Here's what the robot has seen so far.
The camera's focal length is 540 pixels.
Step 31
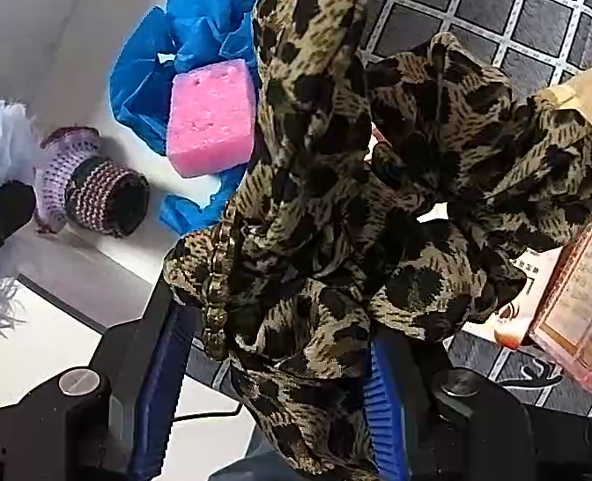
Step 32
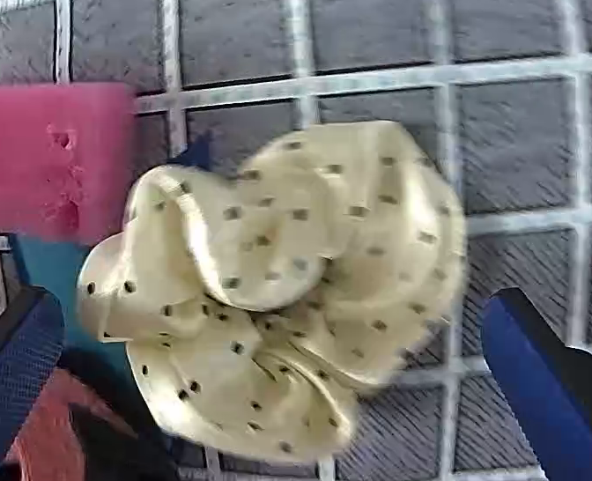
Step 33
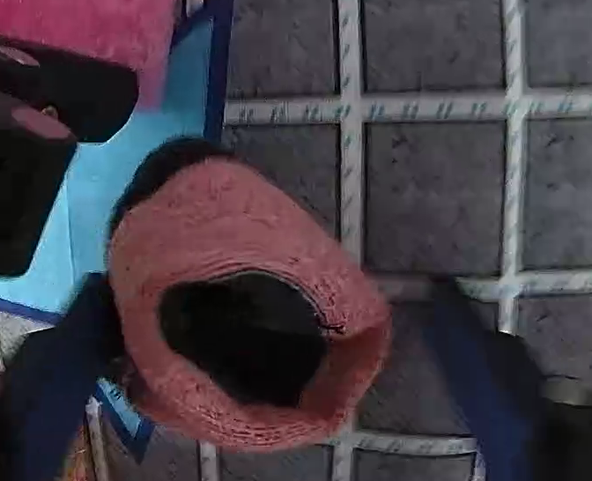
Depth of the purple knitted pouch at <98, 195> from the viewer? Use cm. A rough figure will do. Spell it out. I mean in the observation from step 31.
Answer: thirty centimetres
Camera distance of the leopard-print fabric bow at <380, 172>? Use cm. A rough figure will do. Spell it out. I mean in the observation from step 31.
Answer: eleven centimetres
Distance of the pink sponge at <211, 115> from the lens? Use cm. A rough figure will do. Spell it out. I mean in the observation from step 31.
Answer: twenty-seven centimetres
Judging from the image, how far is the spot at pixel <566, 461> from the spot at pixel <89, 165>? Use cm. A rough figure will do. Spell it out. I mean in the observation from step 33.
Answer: thirteen centimetres
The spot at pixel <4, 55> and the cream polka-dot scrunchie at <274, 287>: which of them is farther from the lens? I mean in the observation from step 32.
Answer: the spot at pixel <4, 55>
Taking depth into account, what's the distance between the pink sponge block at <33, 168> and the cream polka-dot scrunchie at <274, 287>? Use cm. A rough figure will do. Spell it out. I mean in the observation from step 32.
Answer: eight centimetres
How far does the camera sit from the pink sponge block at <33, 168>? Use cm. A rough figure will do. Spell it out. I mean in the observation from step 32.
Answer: fifteen centimetres
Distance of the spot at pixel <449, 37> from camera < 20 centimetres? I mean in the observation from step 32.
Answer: yep
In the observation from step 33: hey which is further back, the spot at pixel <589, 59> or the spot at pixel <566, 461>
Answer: the spot at pixel <589, 59>
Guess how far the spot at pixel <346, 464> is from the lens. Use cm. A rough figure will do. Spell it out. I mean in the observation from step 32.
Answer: seventeen centimetres
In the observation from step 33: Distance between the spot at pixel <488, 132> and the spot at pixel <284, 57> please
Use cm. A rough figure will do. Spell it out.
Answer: five centimetres
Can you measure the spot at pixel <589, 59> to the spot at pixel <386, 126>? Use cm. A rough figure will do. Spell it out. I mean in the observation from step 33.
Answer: five centimetres
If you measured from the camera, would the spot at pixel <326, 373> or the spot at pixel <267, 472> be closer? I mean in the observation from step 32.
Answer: the spot at pixel <326, 373>
